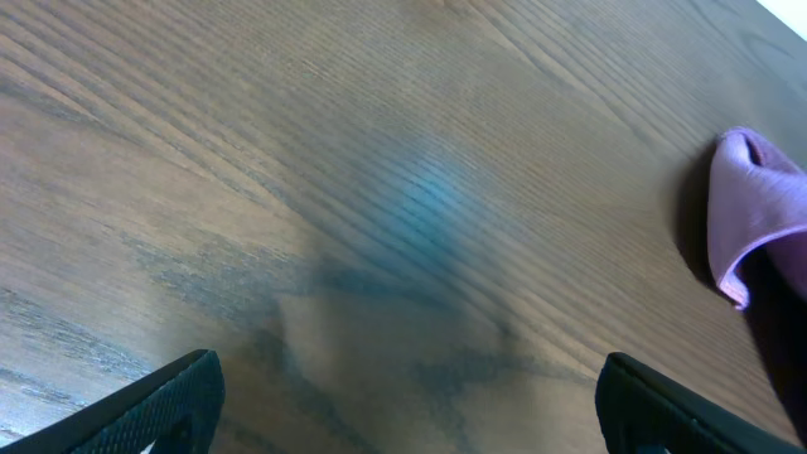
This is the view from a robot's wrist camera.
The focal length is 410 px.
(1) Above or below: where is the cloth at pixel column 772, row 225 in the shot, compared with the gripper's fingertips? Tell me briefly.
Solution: The cloth at pixel column 772, row 225 appears above the gripper's fingertips in the shot.
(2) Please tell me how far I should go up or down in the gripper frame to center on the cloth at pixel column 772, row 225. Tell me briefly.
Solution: You'd move 0.030 m down.
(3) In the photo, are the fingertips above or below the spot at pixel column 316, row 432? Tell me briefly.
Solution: In the photo, the fingertips are above the spot at pixel column 316, row 432.
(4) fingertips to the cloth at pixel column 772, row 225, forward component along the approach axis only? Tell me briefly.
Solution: 0.142 m from the fingertips.
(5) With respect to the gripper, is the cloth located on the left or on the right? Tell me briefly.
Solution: Right, no doubt.
